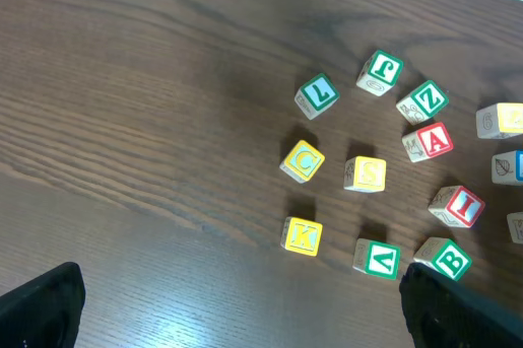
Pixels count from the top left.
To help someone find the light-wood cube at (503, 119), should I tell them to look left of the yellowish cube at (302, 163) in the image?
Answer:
No.
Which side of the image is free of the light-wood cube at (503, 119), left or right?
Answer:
Left.
